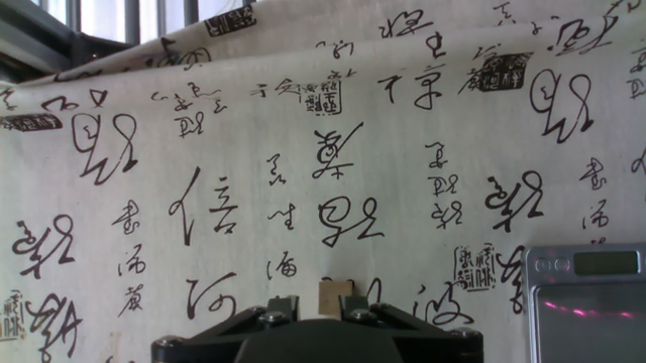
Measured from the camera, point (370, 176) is 29.9 centimetres away.
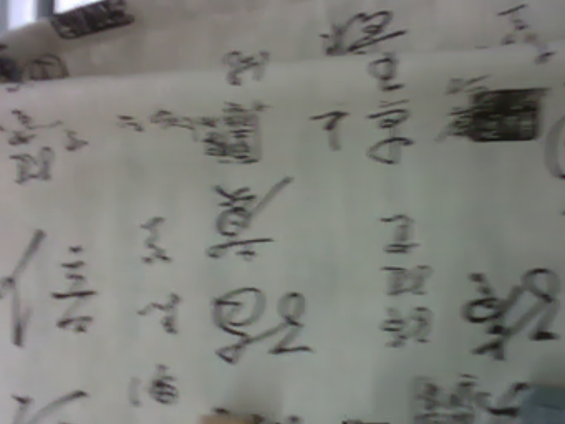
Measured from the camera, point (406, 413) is 31.6 centimetres away.
